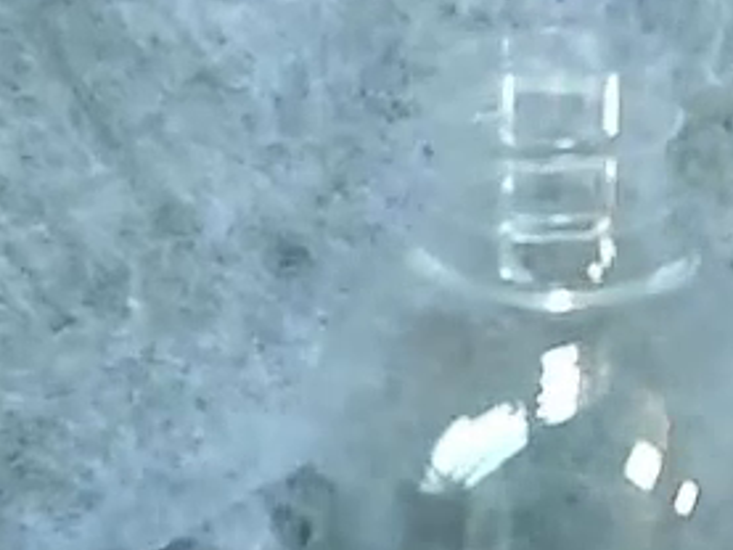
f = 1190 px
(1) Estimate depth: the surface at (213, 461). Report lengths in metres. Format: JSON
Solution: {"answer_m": 0.132}
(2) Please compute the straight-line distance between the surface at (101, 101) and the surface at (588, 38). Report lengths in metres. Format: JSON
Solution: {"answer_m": 0.047}
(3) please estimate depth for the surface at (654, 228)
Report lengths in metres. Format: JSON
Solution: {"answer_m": 0.113}
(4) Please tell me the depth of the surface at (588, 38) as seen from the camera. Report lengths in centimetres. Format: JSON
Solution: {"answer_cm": 11.1}
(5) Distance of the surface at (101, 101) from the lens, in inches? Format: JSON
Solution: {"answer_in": 4.6}
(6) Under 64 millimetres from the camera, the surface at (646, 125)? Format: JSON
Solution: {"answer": false}
